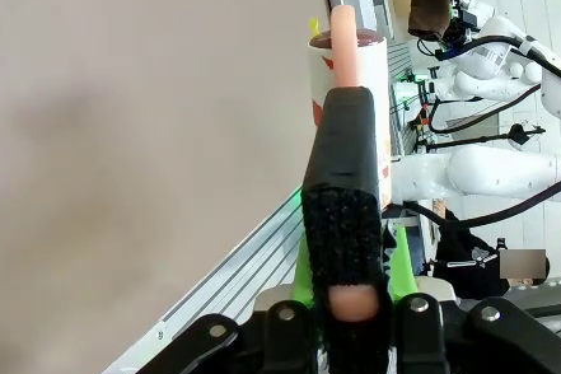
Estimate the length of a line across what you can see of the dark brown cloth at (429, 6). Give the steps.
True span ≈ 8.5 cm
Endpoints: (411, 6), (450, 7)
Span in the image = √((450 − 411)² + (7 − 6)²) = 39 px
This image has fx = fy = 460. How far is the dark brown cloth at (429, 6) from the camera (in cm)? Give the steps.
Depth = focal length × true span / span in the image = 460 × 8.5 / 39 = 100.3 cm
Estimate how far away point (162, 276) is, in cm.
32.3
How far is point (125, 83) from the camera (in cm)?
30.9
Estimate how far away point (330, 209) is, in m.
0.105
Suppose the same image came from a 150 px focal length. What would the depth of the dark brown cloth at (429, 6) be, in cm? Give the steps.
Depth = focal length × true span / span in the image = 150 × 8.5 / 39 = 32.7 cm
